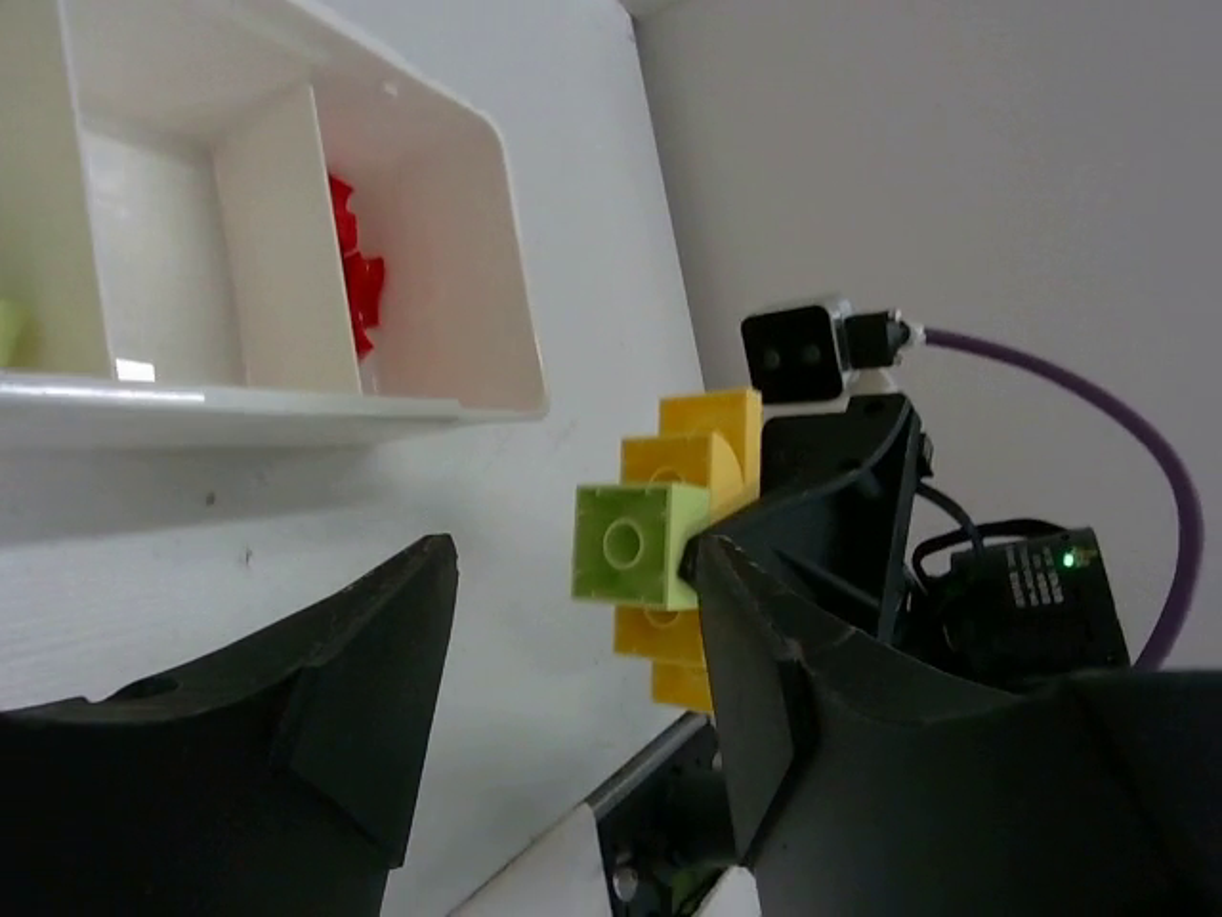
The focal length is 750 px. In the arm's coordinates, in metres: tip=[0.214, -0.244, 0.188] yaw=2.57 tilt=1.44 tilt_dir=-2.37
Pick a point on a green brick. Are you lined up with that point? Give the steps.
Green brick: at (636, 547)
Where the gripper would land if lowered straight down: (96, 645)
Offset right in the image ≈ 0.040 m
Offset up in the image ≈ 0.014 m
Image right, in the arm's axes = (cos(yaw), sin(yaw)) = (cos(2.57), sin(2.57)) = (-0.841, 0.541)
Image up, in the arm's axes = (-sin(yaw), cos(yaw)) = (-0.541, -0.841)
Move = offset right × image right + offset up × image up = 0.040 × (-0.841, 0.541) + 0.014 × (-0.541, -0.841) = (-0.041, 0.010) m
Goal = tip + move = (0.214, -0.244) + (-0.041, 0.010) = (0.173, -0.234) m
Distance to move = √((-0.041)² + 0.010²) = 0.042 m
Lined up (within 0.02 m)? 0.042 ≥ 0.02, so no
